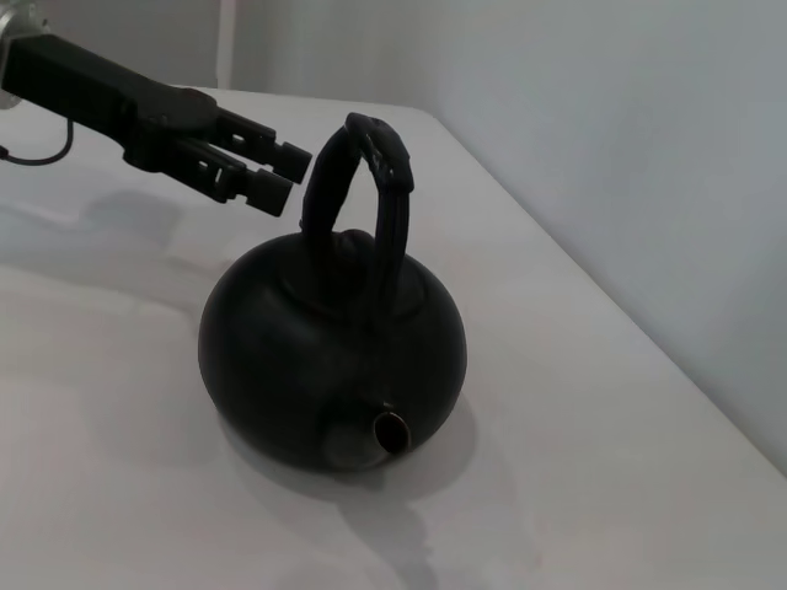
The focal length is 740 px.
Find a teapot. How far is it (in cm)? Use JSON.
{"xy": [332, 357], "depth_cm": 30.8}
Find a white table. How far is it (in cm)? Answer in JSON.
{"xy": [589, 467], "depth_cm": 39.8}
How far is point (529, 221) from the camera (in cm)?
62.3
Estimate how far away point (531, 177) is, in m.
0.632
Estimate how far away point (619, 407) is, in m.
0.445
